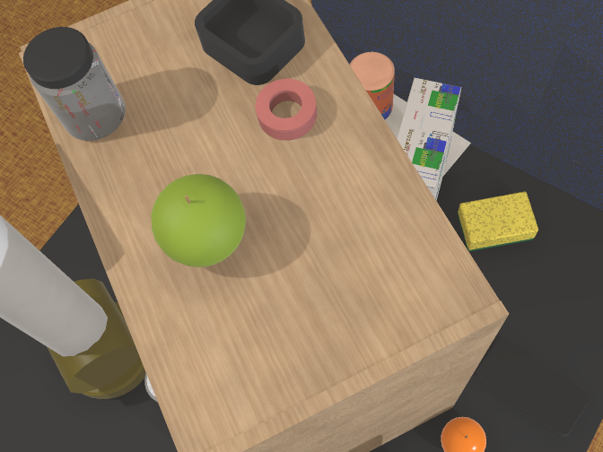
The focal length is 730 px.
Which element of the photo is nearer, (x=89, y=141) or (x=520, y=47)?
(x=89, y=141)

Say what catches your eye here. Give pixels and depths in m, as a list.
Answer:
- jar (74,82): 0.644 m
- tray (251,36): 0.759 m
- sponge (497,221): 1.118 m

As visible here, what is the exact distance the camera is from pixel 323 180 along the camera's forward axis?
688 millimetres

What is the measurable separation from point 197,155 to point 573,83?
3.020 ft

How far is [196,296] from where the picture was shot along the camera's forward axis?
2.141 feet

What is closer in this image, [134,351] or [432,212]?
[432,212]

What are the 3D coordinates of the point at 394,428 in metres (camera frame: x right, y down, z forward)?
(0.119, 0.260, 0.935)

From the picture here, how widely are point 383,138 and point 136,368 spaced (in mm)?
573

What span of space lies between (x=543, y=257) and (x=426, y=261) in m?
0.549

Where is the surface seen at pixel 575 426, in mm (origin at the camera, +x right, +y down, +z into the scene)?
(387, 283, 1024)

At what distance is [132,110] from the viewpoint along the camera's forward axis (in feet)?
2.421

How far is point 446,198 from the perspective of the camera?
118.1 centimetres

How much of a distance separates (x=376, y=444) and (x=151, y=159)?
52.4 cm

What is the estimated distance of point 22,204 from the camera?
82.46 inches

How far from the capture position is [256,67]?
71.1 cm

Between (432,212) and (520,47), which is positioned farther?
(520,47)

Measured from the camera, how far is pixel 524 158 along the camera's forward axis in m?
1.670

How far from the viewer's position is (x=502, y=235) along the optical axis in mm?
1108
